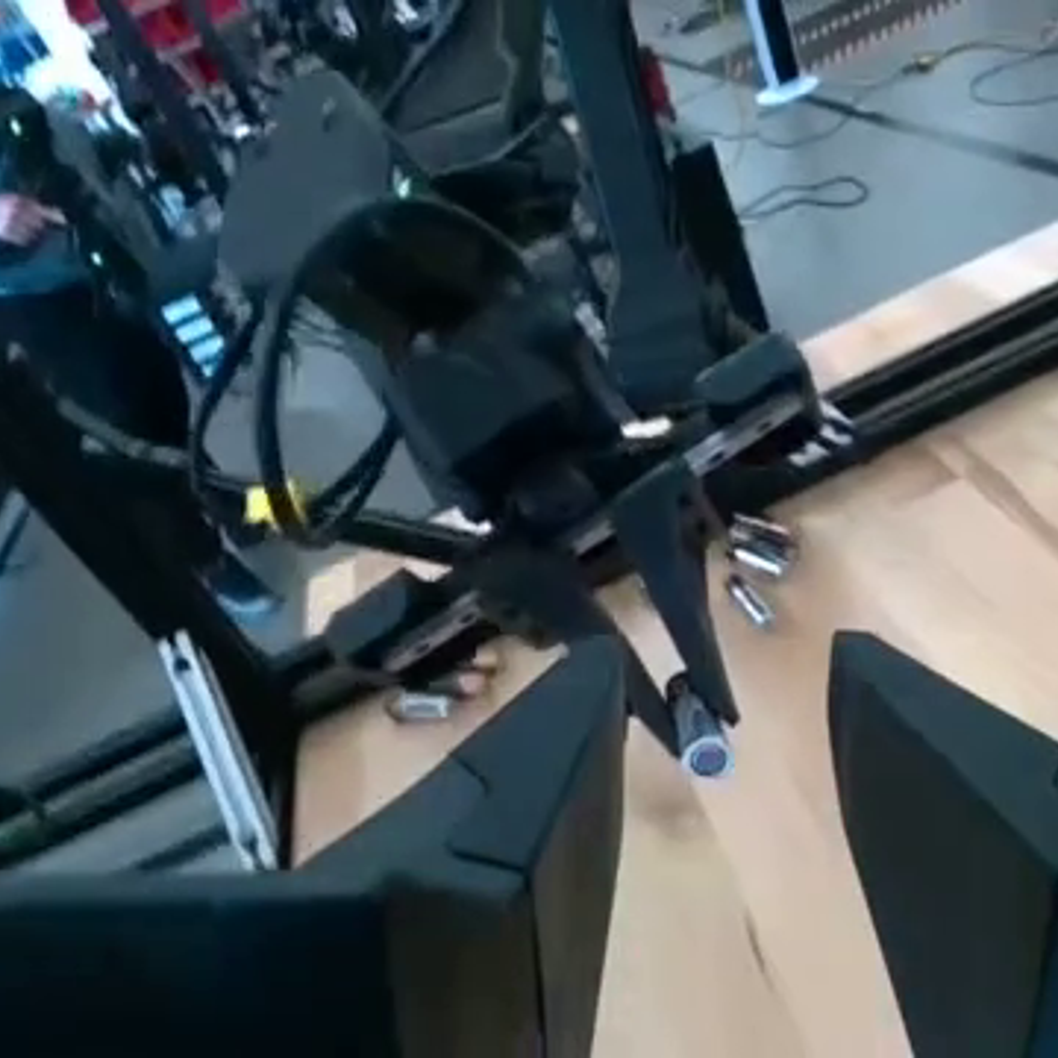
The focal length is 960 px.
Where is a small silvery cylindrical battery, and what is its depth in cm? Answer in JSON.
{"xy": [703, 733], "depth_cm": 28.0}
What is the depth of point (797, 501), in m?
0.660
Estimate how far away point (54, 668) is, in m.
2.686
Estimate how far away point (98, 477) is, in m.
0.535
